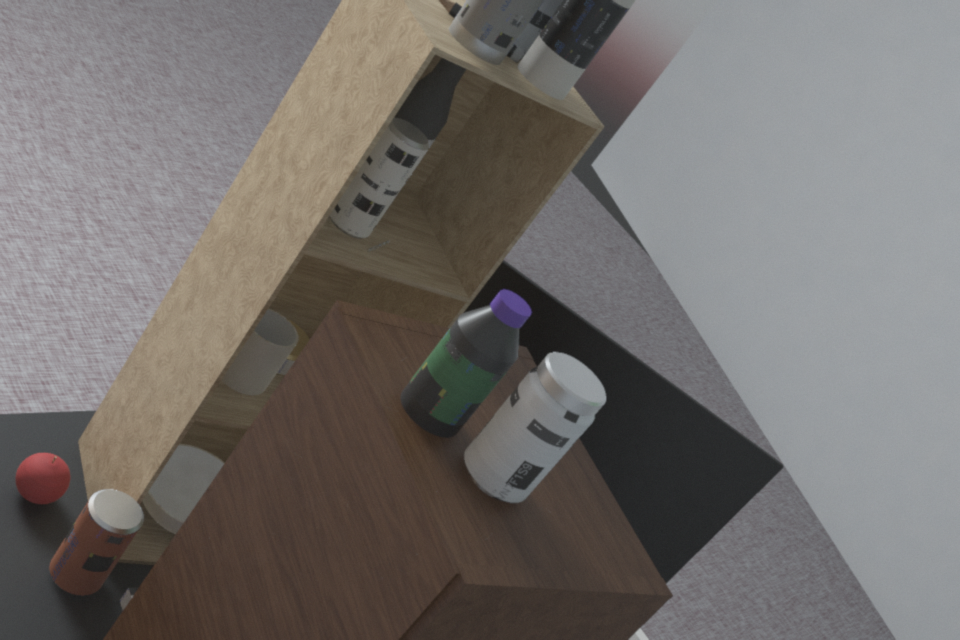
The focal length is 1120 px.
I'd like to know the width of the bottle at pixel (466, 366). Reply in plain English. I'd say 56 millimetres.
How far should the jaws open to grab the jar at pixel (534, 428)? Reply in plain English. Somewhere near 60 millimetres.
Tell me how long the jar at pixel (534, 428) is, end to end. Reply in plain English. 126 millimetres, roughly.
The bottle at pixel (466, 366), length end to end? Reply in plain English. Looks like 133 millimetres.
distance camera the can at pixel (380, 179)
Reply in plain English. About 1206 millimetres.
